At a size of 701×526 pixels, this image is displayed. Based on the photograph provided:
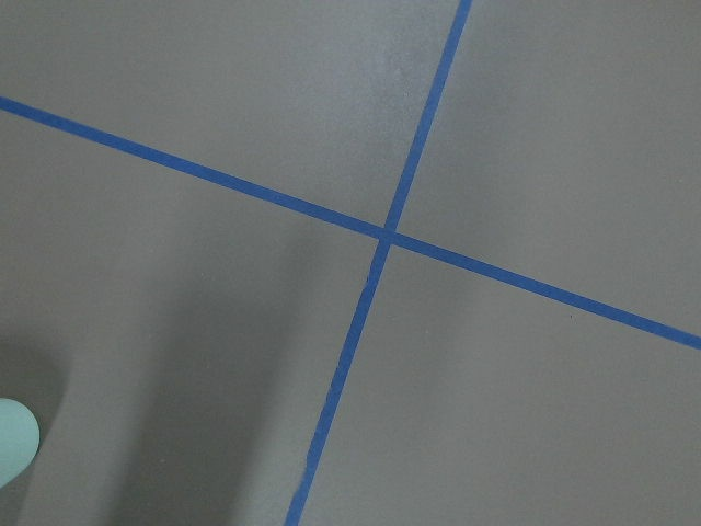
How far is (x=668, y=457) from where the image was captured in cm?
40.0

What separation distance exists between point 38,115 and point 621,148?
0.482m

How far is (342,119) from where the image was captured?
41.8 cm

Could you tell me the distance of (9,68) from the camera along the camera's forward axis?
1.324 ft

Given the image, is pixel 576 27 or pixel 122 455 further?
pixel 576 27

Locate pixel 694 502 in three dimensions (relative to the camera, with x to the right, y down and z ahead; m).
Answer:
(0.272, 0.191, 0.397)

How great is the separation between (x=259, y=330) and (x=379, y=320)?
0.094m

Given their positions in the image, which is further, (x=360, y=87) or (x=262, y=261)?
(x=360, y=87)

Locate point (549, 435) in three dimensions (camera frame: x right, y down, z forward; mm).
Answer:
(155, 137, 395)

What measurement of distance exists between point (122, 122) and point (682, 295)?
1.576ft

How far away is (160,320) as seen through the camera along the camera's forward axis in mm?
385

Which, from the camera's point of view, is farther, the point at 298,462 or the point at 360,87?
the point at 360,87

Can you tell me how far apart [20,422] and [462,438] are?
317mm

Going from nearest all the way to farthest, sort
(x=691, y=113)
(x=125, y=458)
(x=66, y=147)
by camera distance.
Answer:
(x=125, y=458)
(x=66, y=147)
(x=691, y=113)

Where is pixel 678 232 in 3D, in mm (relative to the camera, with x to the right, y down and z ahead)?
(277, -24, 426)

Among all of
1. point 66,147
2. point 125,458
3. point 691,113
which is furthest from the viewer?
point 691,113

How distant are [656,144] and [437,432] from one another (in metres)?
0.309

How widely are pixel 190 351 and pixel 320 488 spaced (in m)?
0.142

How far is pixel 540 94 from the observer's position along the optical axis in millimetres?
434

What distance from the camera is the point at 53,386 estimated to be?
37.2 centimetres

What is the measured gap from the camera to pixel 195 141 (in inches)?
15.99

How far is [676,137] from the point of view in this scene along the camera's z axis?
17.25 inches

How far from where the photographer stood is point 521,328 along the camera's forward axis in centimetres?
40.5
